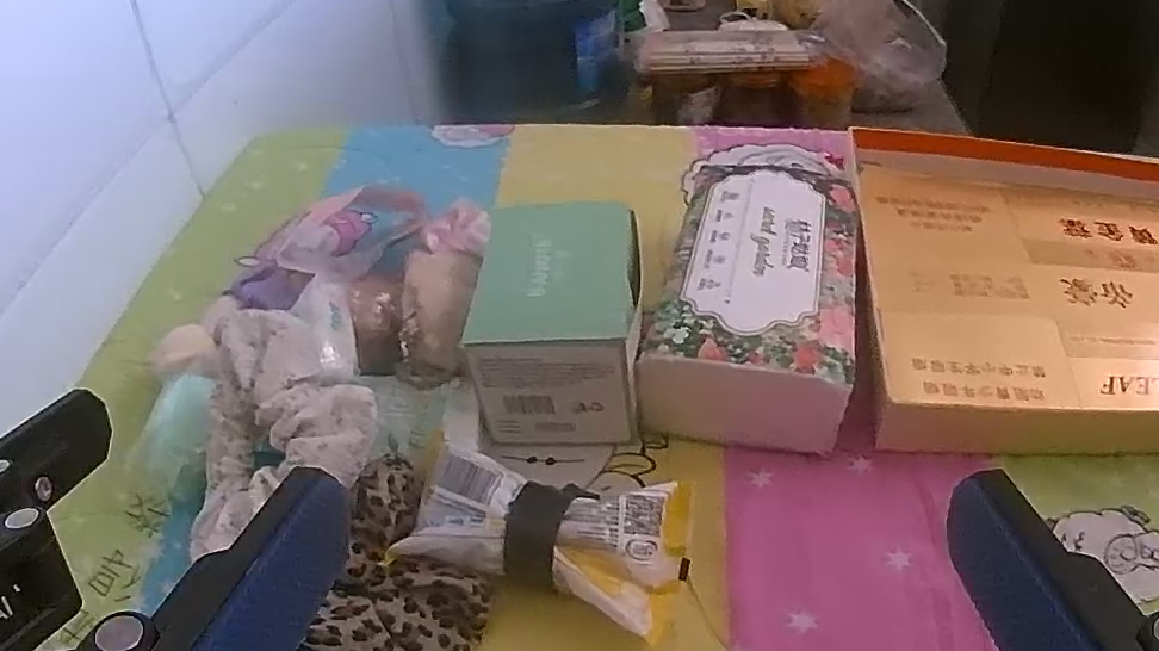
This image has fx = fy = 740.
<question>Gust hitting the orange-rimmed box seen at (1055, 301) on its outward-facing side: would it move left or right in the photo?
a. right
b. left</question>
<answer>b</answer>
<question>Someone facing the camera is told to glance toward the orange-rimmed box seen at (1055, 301). With 12 o'clock straight ahead, should they glance nearer 3 o'clock or 9 o'clock?
a. 3 o'clock
b. 9 o'clock</question>
<answer>b</answer>
